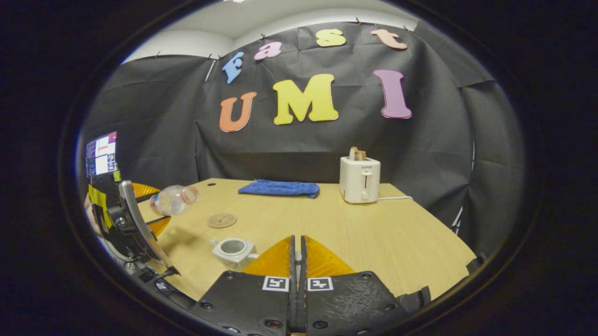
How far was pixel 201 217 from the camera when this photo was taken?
380 millimetres

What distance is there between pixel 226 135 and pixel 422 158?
1.171 m

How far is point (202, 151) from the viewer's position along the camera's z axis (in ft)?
3.278

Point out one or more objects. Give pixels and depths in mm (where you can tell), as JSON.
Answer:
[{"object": "coaster", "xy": [221, 220], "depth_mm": 370}, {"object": "toaster", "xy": [359, 179], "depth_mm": 464}, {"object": "water bottle", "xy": [173, 199]}, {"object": "teapot", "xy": [234, 250]}]

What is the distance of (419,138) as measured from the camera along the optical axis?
0.518 metres

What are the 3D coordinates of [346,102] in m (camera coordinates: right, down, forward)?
(0.224, -0.380, 0.625)

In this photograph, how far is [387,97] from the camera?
0.518m

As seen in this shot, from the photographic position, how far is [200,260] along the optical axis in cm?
19.4

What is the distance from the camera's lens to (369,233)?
0.985ft

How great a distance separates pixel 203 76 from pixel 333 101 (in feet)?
4.432

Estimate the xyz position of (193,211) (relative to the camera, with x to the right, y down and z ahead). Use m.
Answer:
(-0.380, 0.160, 0.412)

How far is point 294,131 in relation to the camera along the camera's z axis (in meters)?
0.750

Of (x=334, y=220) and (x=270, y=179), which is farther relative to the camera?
(x=270, y=179)

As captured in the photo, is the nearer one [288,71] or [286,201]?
[286,201]

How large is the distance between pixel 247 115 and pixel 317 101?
1.500ft

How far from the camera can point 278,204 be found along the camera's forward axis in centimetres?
51.9

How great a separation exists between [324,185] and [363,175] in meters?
0.293

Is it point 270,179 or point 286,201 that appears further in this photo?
point 270,179
